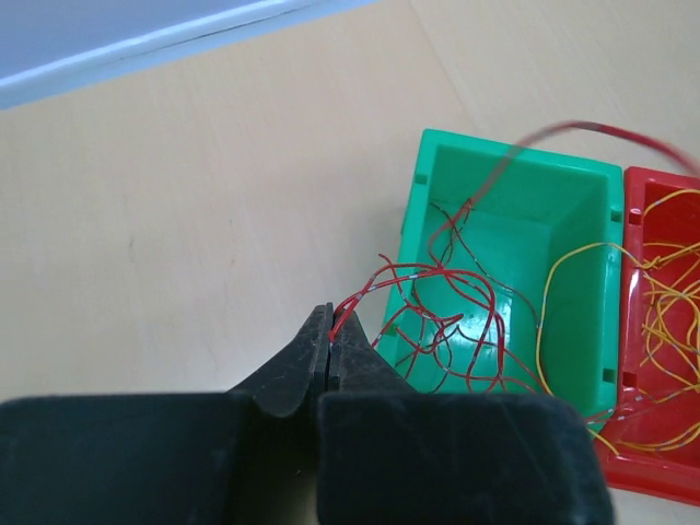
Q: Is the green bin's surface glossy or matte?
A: Glossy
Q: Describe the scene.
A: A dark gripper is holding a bunch of thin red cables above a pale surface. Next to it are a green bin and a red bin, with yellow cables lying in the red one and one reaching across into the green one. A bluish-grey edge is visible at the top left.
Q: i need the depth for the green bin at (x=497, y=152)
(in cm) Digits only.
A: 25.0
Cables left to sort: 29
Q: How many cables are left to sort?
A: There are 29 cables left to sort.
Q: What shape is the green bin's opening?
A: Roughly rectangular
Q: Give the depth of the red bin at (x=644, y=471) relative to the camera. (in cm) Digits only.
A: 23.0
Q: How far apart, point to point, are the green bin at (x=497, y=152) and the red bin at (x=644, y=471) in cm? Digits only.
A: 19.4
